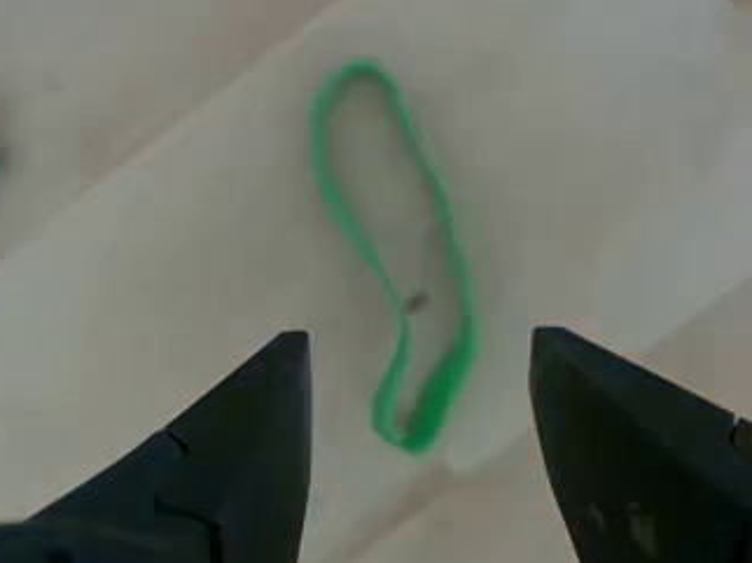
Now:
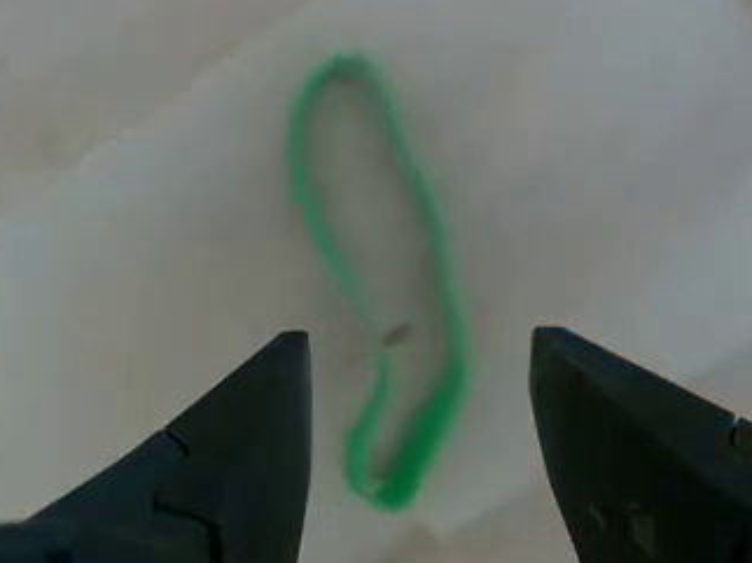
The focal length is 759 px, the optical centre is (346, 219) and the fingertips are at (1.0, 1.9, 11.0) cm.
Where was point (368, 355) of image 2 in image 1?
[391, 321]
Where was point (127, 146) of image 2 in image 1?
[170, 148]
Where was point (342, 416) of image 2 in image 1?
[368, 377]
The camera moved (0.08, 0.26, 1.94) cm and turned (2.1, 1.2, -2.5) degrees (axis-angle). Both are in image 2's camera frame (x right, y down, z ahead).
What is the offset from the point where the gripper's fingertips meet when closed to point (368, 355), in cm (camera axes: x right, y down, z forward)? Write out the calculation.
In image 1: (391, 321)
Lens distortion: small
Corrected for the turn = (391, 321) rotated by (-2.1, -1.2, 2.5) degrees = (370, 351)
Parallax in y = 351 - 355 = -4 px, too small to triangulate
Depth by eye: about 13.9 cm
Right of the camera = (x - centre x) * depth / focal length = (368 - 346) * 13.9 / 759 = 0.4 cm
Down from the camera = (y - centre y) * depth / focal length = (355 - 219) * 13.9 / 759 = 2.5 cm
Offset = (right, down, depth) - fingertips = (0.4, 2.5, 13.9) - (1.0, 1.9, 11.0) = (-0.6, 0.6, 2.9) cm
Is that point where the fingertips would close? no
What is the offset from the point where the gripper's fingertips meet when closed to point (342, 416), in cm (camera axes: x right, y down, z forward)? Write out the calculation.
In image 1: (368, 377)
Lens distortion: small
Corrected for the turn = (368, 377) rotated by (-2.1, -1.2, 2.5) degrees = (345, 407)
Parallax in y = 407 - 416 = -9 px, too small to triangulate
Depth by eye: about 14.0 cm
Right of the camera = (x - centre x) * depth / focal length = (342 - 346) * 14.0 / 759 = -0.1 cm
Down from the camera = (y - centre y) * depth / focal length = (416 - 219) * 14.0 / 759 = 3.6 cm
Offset = (right, down, depth) - fingertips = (-0.1, 3.6, 14.0) - (1.0, 1.9, 11.0) = (-1.1, 1.7, 3.0) cm
Is that point where the fingertips would close? no
